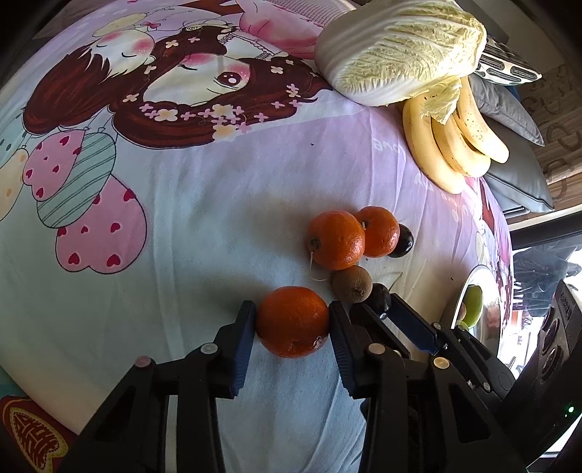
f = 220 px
How far apart, point to point, are the orange seen at (293, 322) and the spot at (368, 242)? No need to be exact. Answer in a sentence. The Euclidean distance from the orange seen at (293, 322) to the spot at (368, 242) measures 3 in.
In this picture, how far from the camera is the spot at (368, 242)? No need to be exact. Answer in a sentence. The camera depth at the spot at (368, 242) is 6 in.
The spot at (342, 271) and the orange seen at (293, 322): which one is nearer to the camera? Answer in a sentence. Of the spot at (342, 271) and the orange seen at (293, 322), nearest the camera position is the orange seen at (293, 322).
Straight-line distance, the spot at (255, 106) to the spot at (197, 322)? No need to be exact. Answer in a sentence. The real-world distance between the spot at (255, 106) and the spot at (197, 322) is approximately 6 in.
How do the spot at (175, 110) and the spot at (255, 106) compare, which is closer to the camera? Answer in a sentence. The nearer to the camera, of the spot at (175, 110) and the spot at (255, 106), is the spot at (175, 110).
Does the camera see the spot at (197, 322) at a greater distance than the spot at (320, 201)? True or false? false
Estimate the camera's range to the spot at (255, 345). No need to be exact. Answer in a sentence. The spot at (255, 345) sits 5 in from the camera.
